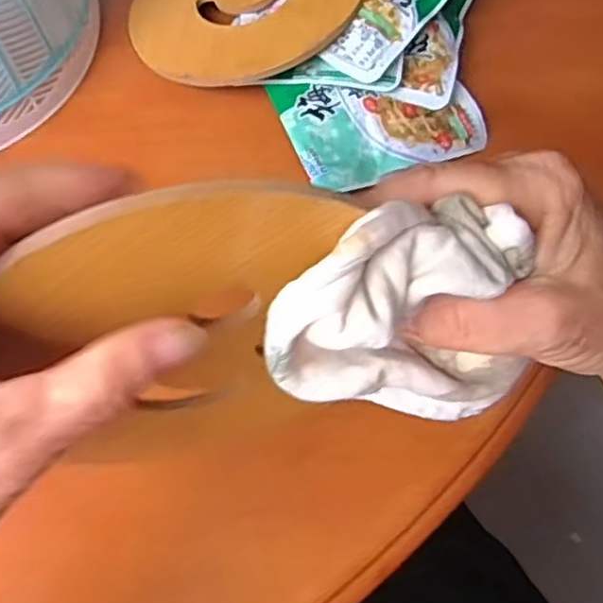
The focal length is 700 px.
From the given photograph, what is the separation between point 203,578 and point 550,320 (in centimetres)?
21.6

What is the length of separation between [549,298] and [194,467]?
0.673ft

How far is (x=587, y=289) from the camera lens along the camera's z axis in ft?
0.729

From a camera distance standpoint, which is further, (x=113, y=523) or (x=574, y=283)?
(x=113, y=523)

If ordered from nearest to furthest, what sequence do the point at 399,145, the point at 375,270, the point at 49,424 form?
the point at 49,424 → the point at 375,270 → the point at 399,145

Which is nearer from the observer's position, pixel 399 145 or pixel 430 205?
pixel 430 205

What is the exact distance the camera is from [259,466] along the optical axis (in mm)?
354

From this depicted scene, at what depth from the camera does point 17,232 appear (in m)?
0.178

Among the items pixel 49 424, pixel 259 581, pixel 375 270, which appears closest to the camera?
pixel 49 424

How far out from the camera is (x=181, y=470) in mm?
353

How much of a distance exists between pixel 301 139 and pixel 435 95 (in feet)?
0.298

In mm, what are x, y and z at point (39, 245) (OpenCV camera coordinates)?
(-66, -14, 176)

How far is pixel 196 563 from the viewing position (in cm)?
34.4

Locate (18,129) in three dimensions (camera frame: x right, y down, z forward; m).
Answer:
(-0.176, -0.106, 0.430)

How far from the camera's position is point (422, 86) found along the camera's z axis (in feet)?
1.445

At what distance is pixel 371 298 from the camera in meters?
0.201

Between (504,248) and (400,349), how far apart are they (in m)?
0.048

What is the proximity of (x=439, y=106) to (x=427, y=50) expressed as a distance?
0.040 m

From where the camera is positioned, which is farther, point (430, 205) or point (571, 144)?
point (571, 144)

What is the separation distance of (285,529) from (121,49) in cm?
32.1

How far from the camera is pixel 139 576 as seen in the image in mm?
342

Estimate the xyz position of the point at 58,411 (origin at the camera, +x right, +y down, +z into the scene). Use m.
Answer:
(-0.059, 0.027, 0.172)

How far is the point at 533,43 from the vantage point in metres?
0.481
